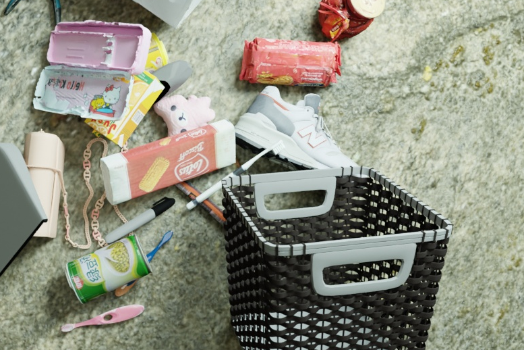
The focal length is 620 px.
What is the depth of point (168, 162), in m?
0.955
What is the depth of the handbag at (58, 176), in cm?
94.9
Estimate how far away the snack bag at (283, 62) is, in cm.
104.1
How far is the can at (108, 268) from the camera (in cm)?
95.5
